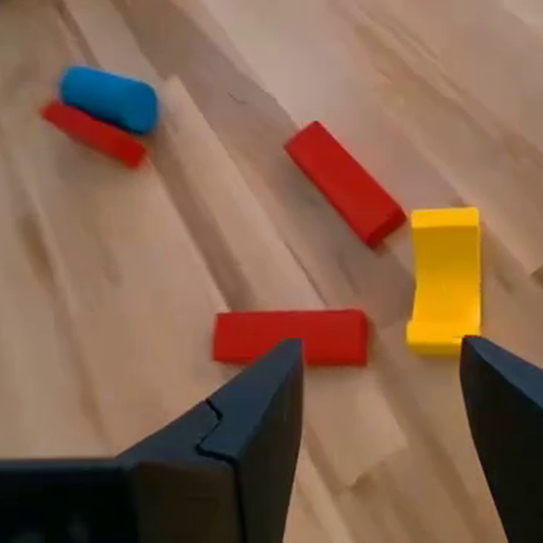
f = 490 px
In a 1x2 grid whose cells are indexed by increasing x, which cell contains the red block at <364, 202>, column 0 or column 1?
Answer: Column 1
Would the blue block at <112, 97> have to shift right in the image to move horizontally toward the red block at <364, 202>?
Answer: Yes
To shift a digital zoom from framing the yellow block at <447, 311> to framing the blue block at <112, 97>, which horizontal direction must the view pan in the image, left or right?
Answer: Left
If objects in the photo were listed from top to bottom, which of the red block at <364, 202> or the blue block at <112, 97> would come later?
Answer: The red block
